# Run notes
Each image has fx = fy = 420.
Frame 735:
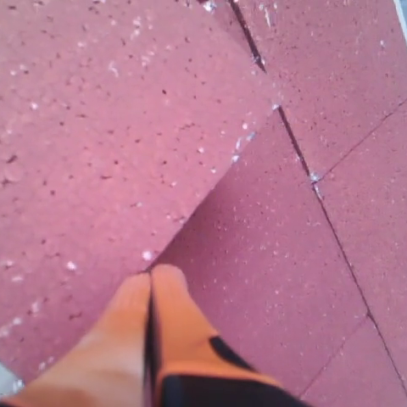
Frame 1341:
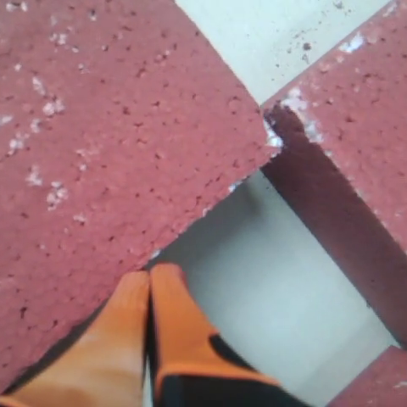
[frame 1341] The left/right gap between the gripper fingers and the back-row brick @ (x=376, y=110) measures 6.7 centimeters right.
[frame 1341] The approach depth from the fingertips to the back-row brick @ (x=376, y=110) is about 2.3 centimeters.
